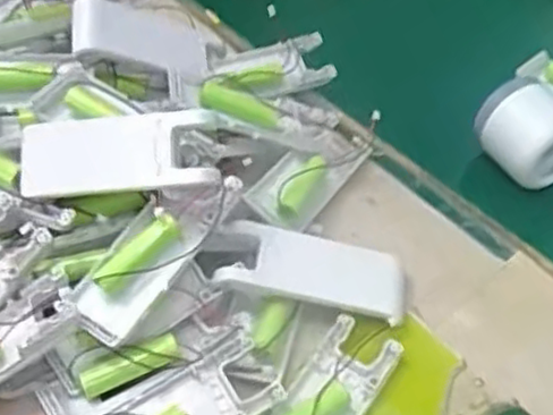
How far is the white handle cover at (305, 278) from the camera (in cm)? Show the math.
Opposite edges: (204, 247), (407, 292)
True size ≈ 11.3 cm
Size in pixels = √((407 - 204)² + (292 - 247)²) = 208 px
Focal length ≈ 770 px
Depth = focal length × true size / size in pixels = 770 × 11.3 / 208 = 41.8 cm
